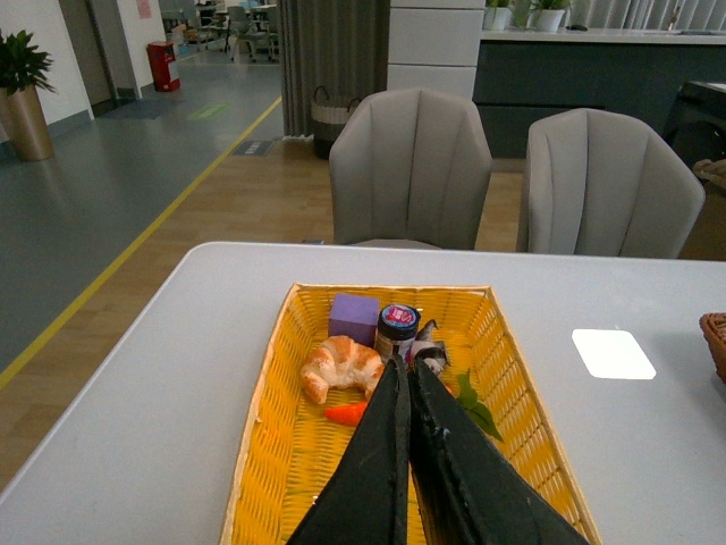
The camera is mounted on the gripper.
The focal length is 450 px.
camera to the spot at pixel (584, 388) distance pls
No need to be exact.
22 inches
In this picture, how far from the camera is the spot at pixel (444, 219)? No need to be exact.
48 inches
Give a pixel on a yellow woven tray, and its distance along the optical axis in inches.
(273, 444), 17 inches
